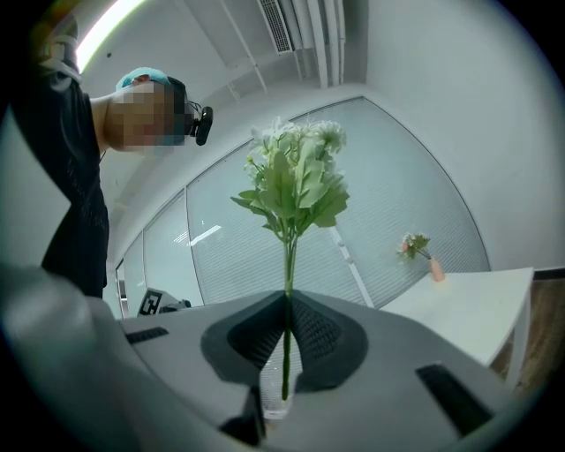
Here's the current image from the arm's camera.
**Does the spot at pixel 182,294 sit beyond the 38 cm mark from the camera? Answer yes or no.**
yes

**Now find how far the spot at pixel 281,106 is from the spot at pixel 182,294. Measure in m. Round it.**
2.04 m

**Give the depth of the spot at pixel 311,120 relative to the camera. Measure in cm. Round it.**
101 cm

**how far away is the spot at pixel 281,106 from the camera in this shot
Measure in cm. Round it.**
112 cm

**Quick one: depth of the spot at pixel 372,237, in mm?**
696 mm

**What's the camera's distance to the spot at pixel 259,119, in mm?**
1141 mm

